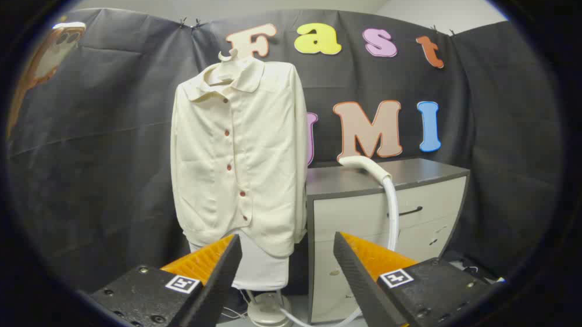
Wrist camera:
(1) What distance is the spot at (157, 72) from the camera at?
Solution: Its depth is about 58.4 centimeters.
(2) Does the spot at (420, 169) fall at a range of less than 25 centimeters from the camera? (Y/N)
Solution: N
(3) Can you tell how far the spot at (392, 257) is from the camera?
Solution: The spot at (392, 257) sits about 9.7 centimeters away.
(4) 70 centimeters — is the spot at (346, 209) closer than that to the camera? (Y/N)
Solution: Y
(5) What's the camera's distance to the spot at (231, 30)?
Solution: 72.2 centimeters, roughly.
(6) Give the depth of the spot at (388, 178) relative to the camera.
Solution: 43.6 centimeters, roughly.
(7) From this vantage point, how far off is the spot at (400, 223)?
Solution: 45.0 centimeters from the camera.
